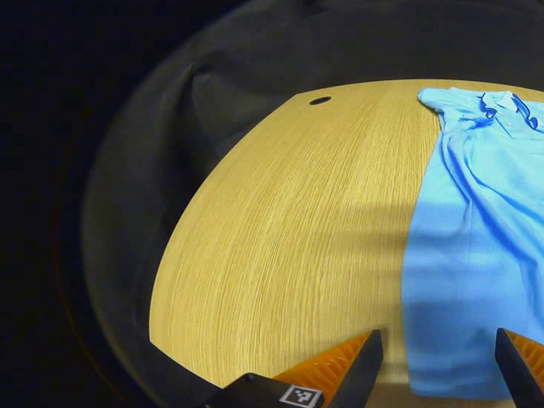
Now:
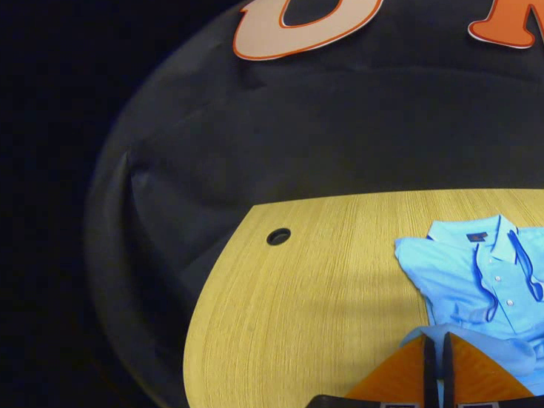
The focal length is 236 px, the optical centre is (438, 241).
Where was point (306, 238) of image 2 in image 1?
[345, 99]
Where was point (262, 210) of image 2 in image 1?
[308, 92]
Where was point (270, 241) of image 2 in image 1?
[312, 103]
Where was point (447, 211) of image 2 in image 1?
[464, 89]
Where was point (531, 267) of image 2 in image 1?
[529, 113]
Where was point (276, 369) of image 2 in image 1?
[300, 158]
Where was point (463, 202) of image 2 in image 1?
[478, 87]
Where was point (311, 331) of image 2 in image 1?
[341, 134]
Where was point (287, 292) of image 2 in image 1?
[325, 121]
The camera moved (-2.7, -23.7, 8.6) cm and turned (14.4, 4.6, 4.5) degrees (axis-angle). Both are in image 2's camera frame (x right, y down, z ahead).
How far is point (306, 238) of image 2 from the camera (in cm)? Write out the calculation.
Match in image 1: (345, 99)
Lens distortion: too large to triangulate
Estimated depth ≈ 40.9 cm
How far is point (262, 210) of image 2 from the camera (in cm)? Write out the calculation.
Match in image 1: (308, 92)
Lens distortion: too large to triangulate
Estimated depth ≈ 47.4 cm
